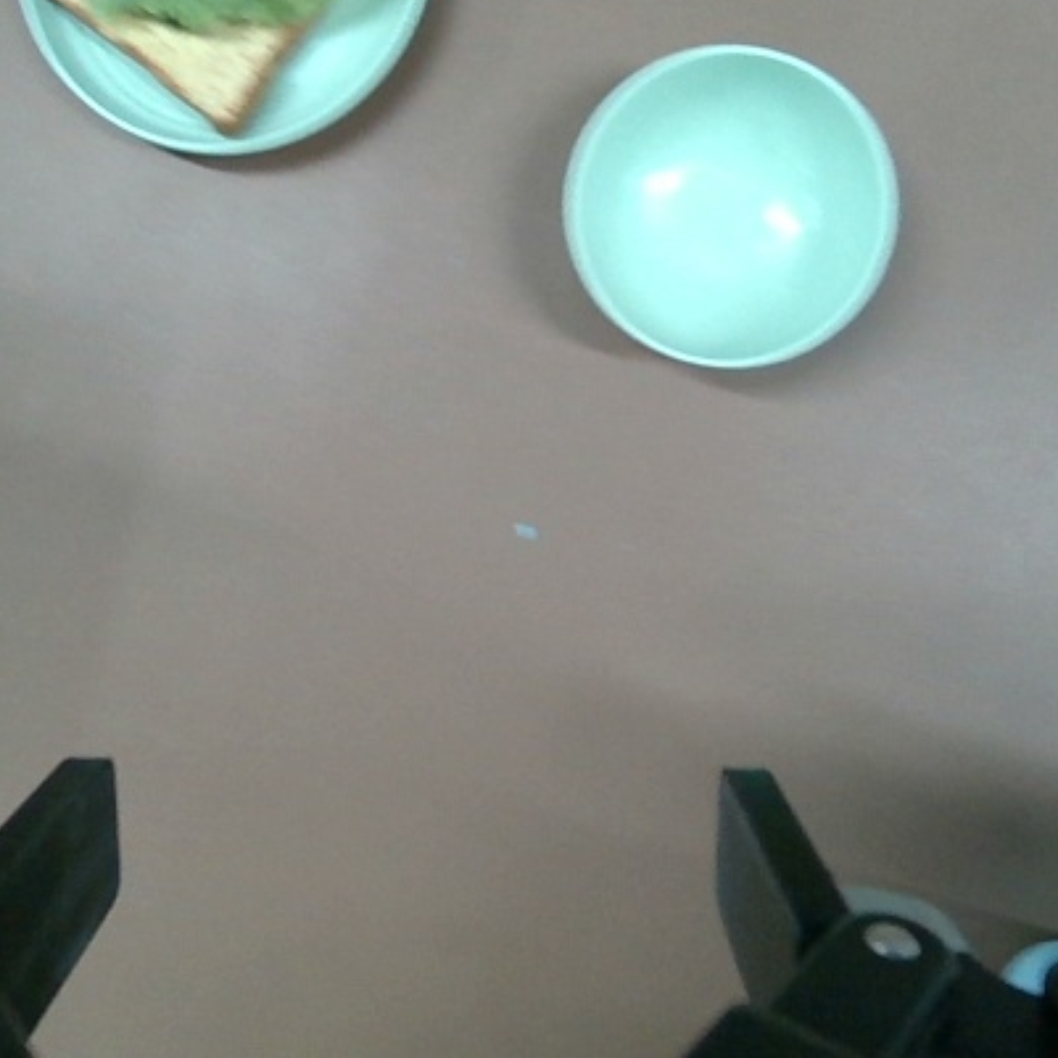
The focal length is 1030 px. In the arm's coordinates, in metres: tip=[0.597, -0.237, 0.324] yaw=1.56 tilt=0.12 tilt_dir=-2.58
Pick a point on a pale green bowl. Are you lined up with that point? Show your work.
Pale green bowl: pixel (732, 204)
Spot straight below the gripper: (507, 569)
Gap right in the picture ~ 0.107 m
Gap up in the picture ~ 0.169 m
Picture right, in the arm's axes = (cos(yaw), sin(yaw)) = (cos(1.56), sin(1.56)) = (0.011, 1.000)
Picture up, in the arm's axes = (-sin(yaw), cos(yaw)) = (-1.000, 0.011)
Move = gap right * picture right + gap up * picture up = 0.107 * (0.011, 1.000) + 0.169 * (-1.000, 0.011) = (-0.168, 0.109) m
Goal = tip + move = (0.597, -0.237) + (-0.168, 0.109) = (0.429, -0.128) m
Distance to move = sqrt((-0.168)**2 + 0.109**2) = 0.200 m
Lined up (within 0.02 m)? 0.200 >= 0.02, so no
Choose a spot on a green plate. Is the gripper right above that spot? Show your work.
Green plate: pixel (373, 43)
Spot straight below the gripper: (507, 569)
Gap right in the picture ~ -0.058 m
Gap up in the picture ~ 0.251 m
Picture right, in the arm's axes = (cos(yaw), sin(yaw)) = (cos(1.56), sin(1.56)) = (0.011, 1.000)
Picture up, in the arm's axes = (-sin(yaw), cos(yaw)) = (-1.000, 0.011)
Move = gap right * picture right + gap up * picture up = -0.058 * (0.011, 1.000) + 0.251 * (-1.000, 0.011) = (-0.252, -0.055) m
Goal = tip + move = (0.597, -0.237) + (-0.252, -0.055) = (0.345, -0.292) m
Distance to move = sqrt((-0.252)**2 + (-0.055)**2) = 0.258 m
Lined up (within 0.02 m)? 0.258 >= 0.02, so no
